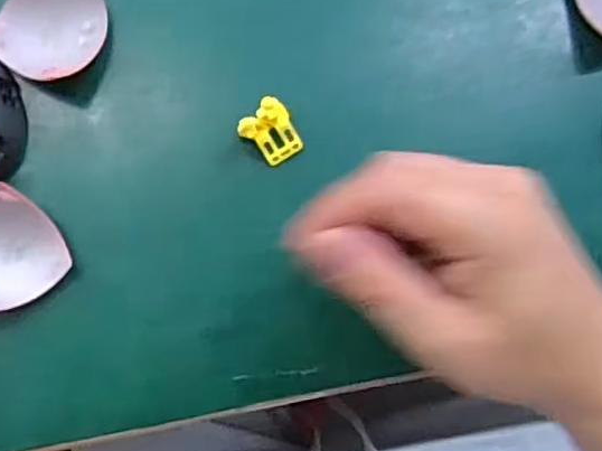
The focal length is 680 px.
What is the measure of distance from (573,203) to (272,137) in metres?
0.158

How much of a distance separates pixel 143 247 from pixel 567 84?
23.4 centimetres

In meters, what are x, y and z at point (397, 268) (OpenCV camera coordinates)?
(0.035, 0.016, 0.256)

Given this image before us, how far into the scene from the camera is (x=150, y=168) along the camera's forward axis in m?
0.345

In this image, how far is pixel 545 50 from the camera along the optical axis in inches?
14.60

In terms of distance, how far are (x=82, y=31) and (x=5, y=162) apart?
7.7cm

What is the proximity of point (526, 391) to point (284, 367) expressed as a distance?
0.381 ft

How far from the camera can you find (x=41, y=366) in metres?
0.323

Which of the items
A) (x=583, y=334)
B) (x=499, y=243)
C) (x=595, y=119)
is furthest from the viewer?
(x=595, y=119)

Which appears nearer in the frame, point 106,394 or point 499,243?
point 499,243

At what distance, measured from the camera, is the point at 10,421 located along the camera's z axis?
0.312 metres

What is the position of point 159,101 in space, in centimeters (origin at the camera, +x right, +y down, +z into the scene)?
(-7.4, -6.4, 35.0)

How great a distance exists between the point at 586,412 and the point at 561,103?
0.166 meters

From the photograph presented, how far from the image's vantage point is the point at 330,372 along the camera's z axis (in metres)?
0.333

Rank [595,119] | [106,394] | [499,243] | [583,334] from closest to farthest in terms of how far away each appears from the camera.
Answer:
1. [499,243]
2. [583,334]
3. [106,394]
4. [595,119]

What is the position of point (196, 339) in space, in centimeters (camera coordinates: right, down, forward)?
(-5.3, 5.8, 33.8)

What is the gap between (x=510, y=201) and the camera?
0.821 feet

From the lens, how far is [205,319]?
13.39 inches

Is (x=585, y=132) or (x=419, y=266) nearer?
(x=419, y=266)

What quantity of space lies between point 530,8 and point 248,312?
0.696 ft

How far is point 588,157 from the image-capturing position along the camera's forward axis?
1.206ft

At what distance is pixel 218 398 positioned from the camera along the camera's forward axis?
33.3 cm

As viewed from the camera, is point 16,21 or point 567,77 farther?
point 567,77
